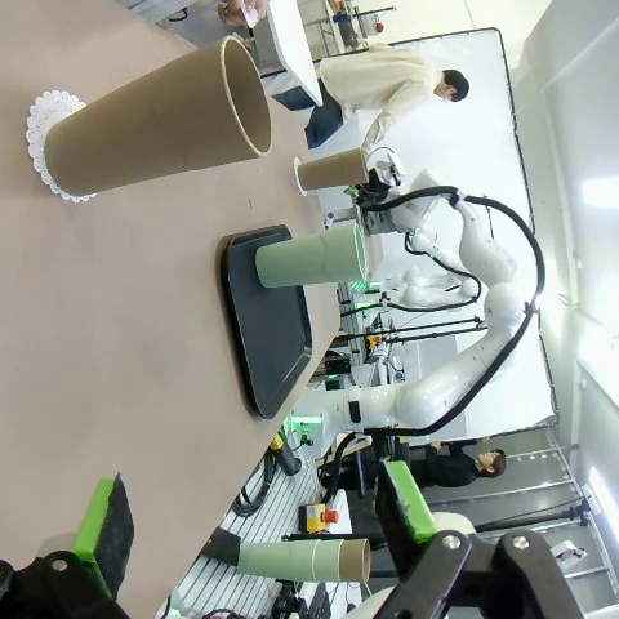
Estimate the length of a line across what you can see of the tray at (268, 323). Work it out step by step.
Actual size ≈ 26.6 cm
Opposite edges: (249, 232), (287, 398)
Apparent size = √((287 − 249)² + (398 − 232)²) = 170 px
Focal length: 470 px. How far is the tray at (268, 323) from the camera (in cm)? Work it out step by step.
Depth = focal length × actual size / apparent size = 470 × 26.6 / 170 = 73.5 cm
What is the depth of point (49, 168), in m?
0.317
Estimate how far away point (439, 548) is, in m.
0.087
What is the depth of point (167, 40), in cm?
51.9
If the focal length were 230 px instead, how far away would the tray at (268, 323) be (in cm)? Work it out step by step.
Depth = focal length × actual size / apparent size = 230 × 26.6 / 170 = 36.0 cm
